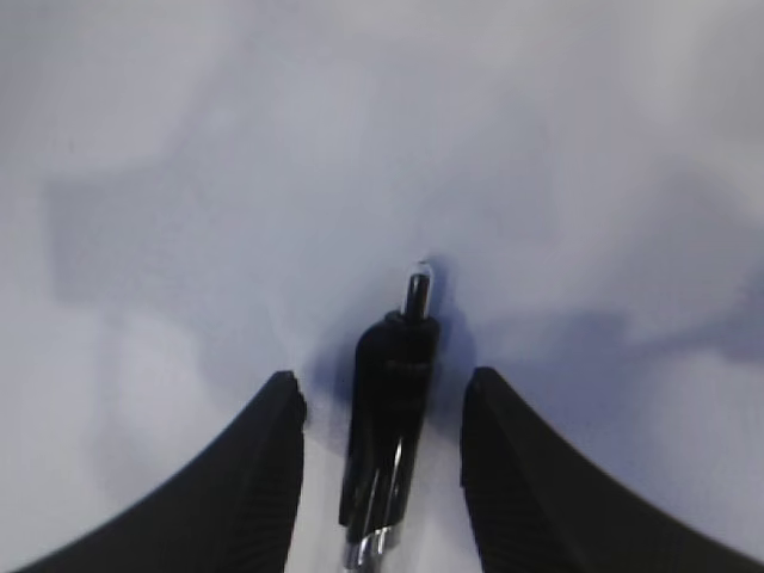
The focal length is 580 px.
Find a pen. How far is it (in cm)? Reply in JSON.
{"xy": [393, 447], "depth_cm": 11.6}
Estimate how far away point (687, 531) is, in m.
0.07
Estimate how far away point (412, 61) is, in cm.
11.3
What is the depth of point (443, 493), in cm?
12.7
